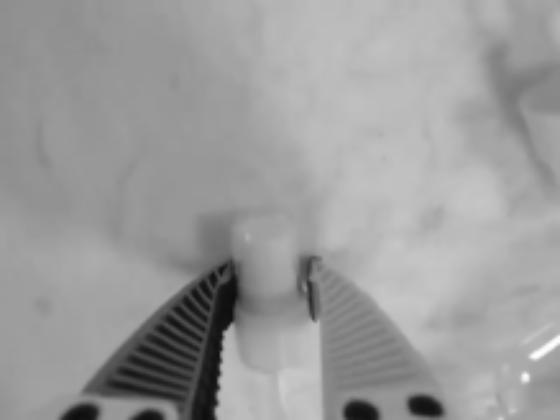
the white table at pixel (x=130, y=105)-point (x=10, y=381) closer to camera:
the white table at pixel (x=130, y=105)
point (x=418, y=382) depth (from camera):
8.1 cm
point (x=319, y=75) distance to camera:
10.8 cm
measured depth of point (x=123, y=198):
12.0 cm
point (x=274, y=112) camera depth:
11.1 cm
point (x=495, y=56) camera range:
10.8 cm
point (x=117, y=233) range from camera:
12.5 cm
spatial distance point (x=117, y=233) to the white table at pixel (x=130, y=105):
4.0 cm
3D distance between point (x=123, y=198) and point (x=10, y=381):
9.1 cm
